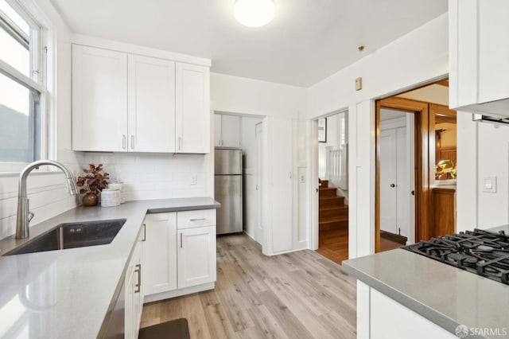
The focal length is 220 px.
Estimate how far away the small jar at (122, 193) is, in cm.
222.1
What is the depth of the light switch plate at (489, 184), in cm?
152.9
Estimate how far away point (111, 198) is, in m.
2.049
